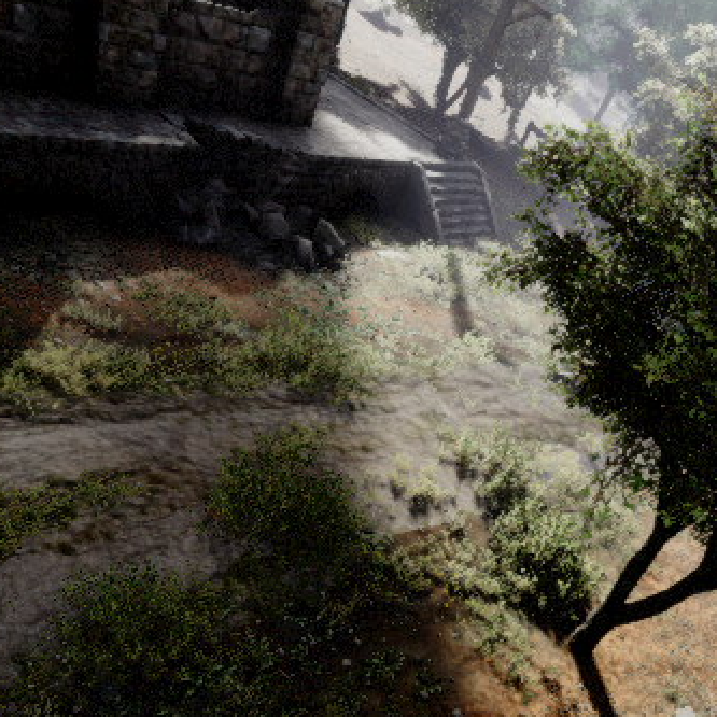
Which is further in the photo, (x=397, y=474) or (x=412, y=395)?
(x=412, y=395)

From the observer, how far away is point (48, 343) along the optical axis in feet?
33.2

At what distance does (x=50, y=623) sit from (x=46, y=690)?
0.63 meters

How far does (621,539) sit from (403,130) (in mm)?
16351

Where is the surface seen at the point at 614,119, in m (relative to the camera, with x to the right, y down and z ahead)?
(23.94, -21.77, 64.57)

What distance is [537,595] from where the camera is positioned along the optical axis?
346 inches

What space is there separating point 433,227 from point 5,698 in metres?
16.4

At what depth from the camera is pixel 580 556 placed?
31.4 ft

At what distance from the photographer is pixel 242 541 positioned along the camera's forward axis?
26.6 feet

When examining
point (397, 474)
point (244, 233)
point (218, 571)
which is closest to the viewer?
point (218, 571)

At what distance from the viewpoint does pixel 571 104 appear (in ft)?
196

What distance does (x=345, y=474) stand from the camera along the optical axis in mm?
9972

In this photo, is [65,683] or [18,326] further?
[18,326]

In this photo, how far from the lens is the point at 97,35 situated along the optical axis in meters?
13.9

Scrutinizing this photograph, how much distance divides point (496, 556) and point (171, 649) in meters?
4.62

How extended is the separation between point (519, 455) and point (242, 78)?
10599 millimetres

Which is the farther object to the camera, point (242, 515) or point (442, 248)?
point (442, 248)

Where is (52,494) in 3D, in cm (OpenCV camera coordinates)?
(-313, 150, 784)

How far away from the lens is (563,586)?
8.79 metres

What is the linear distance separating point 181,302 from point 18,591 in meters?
6.57

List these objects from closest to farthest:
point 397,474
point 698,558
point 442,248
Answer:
point 397,474, point 698,558, point 442,248

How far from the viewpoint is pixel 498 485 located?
10.5 m

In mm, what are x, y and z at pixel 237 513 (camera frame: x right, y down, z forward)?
(-1359, 1851, 8257)
